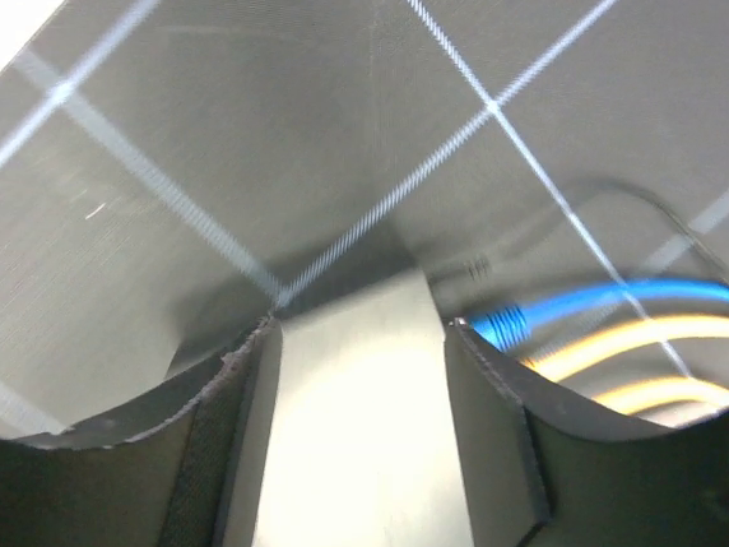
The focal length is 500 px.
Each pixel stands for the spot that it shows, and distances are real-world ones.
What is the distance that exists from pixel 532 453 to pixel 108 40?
0.575 ft

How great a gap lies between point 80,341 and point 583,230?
0.686 ft

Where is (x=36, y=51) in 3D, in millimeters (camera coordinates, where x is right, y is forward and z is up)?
(-107, 163, 72)

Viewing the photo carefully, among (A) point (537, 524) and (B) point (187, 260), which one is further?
(B) point (187, 260)

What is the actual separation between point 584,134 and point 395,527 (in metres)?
0.18

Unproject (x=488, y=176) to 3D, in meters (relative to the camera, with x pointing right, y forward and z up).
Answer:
(0.049, 0.197, 0.038)

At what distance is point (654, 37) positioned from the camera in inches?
7.45

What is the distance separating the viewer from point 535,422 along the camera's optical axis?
0.07m

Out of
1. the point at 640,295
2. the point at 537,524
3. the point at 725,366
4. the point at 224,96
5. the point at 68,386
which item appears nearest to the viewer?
the point at 537,524

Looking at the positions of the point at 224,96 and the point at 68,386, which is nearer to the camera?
the point at 224,96

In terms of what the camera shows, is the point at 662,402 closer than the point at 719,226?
No

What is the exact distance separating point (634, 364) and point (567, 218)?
85 millimetres

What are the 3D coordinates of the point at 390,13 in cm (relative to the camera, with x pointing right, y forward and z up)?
(0.9, 17.4, 9.1)

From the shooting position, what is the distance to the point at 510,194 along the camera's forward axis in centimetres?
20.1

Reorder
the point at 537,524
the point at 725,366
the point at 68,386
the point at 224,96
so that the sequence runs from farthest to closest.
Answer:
the point at 725,366, the point at 68,386, the point at 224,96, the point at 537,524

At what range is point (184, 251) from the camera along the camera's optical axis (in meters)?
0.19

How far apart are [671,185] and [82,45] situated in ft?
0.76

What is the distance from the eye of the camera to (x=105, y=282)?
190mm

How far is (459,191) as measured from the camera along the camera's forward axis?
0.20 m

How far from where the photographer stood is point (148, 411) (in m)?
0.08

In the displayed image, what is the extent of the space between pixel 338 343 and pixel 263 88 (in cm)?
9.5

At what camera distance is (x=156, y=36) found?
0.17m

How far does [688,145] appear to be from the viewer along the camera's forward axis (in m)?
0.20
